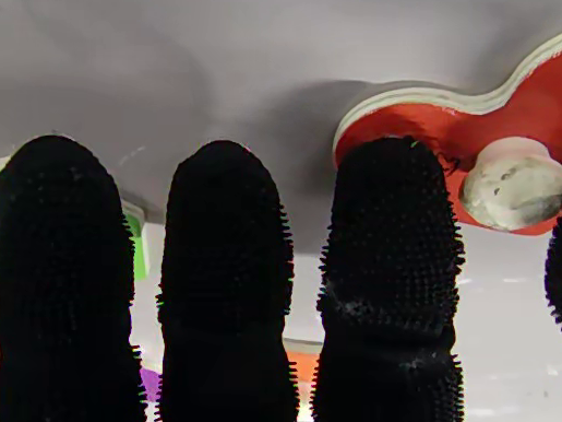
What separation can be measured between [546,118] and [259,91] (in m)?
0.041

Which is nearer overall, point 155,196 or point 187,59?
point 187,59

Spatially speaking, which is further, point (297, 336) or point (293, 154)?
point (297, 336)

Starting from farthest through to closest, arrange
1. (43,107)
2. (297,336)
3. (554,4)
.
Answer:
(297,336), (43,107), (554,4)

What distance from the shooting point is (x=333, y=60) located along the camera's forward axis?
0.088 meters

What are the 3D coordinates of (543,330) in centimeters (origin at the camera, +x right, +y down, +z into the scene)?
(6.2, 2.9, 14.7)

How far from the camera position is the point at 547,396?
180mm

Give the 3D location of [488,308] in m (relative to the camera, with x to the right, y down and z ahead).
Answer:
(0.047, 0.023, 0.141)

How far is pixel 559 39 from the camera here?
8.1 cm

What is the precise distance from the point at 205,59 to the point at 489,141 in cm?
4.4

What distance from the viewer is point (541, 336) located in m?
0.149

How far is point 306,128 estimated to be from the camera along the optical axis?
0.099 m

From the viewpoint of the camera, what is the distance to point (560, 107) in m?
0.088

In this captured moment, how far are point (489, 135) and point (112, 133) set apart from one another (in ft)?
0.202

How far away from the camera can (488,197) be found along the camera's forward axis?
0.315ft

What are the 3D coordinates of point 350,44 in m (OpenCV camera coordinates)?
(0.009, -0.022, 0.085)

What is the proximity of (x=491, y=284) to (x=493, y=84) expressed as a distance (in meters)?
0.057

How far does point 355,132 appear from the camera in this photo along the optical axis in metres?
0.097

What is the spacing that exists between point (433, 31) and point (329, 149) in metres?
0.027

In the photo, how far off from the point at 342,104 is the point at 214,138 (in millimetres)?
23

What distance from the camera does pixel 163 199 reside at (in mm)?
120

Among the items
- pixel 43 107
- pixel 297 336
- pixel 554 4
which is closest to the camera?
pixel 554 4
